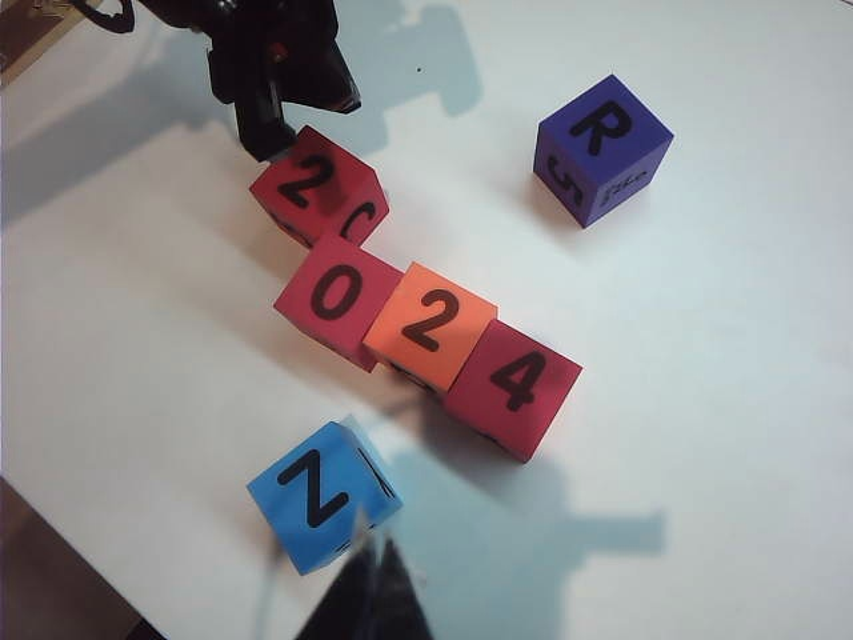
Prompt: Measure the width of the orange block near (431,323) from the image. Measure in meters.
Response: 0.049 meters

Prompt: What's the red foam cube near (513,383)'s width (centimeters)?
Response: 4.9 centimeters

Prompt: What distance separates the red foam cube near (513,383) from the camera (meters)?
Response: 0.292 meters

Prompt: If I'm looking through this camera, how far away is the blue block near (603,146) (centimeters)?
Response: 32.3 centimeters

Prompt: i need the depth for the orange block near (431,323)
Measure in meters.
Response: 0.303 meters

